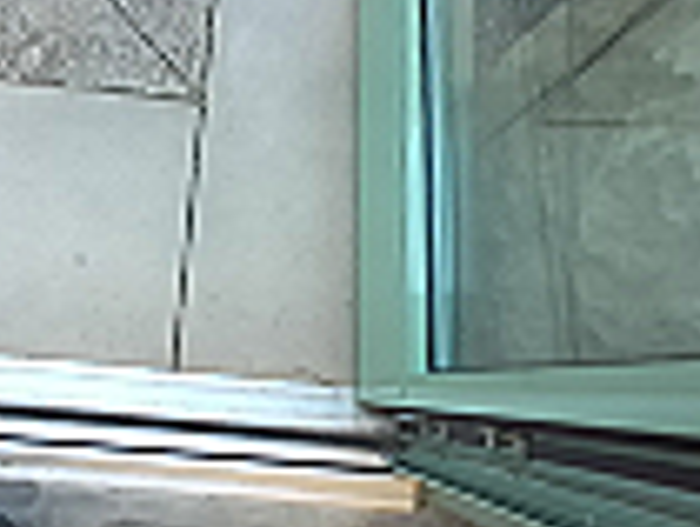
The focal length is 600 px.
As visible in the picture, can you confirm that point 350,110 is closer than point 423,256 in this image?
No

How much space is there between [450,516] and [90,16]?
3.671 feet

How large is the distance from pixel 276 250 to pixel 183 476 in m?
0.43

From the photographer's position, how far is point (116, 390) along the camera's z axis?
1.00 meters

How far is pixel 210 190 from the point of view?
109.7cm

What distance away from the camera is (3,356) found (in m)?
0.97

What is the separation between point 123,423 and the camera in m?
0.99

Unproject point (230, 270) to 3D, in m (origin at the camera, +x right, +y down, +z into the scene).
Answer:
(-0.219, 0.012, 1.079)

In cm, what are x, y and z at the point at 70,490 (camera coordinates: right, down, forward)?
(-46.9, 38.3, 95.2)

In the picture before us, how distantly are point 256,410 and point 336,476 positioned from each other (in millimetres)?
180

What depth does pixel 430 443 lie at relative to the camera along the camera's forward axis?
1.03 metres

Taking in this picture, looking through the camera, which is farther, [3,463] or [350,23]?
[350,23]

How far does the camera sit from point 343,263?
1.12 meters

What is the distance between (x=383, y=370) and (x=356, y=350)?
0.368 feet

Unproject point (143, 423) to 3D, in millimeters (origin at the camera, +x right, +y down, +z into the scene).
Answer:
(-356, 278, 999)

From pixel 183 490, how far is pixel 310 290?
1.357 feet

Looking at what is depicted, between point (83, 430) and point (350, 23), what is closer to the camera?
point (83, 430)

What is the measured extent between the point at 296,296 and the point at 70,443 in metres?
0.47

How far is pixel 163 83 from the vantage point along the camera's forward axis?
1.12m

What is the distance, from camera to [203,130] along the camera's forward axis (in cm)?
111.4

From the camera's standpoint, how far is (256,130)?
1.14 meters
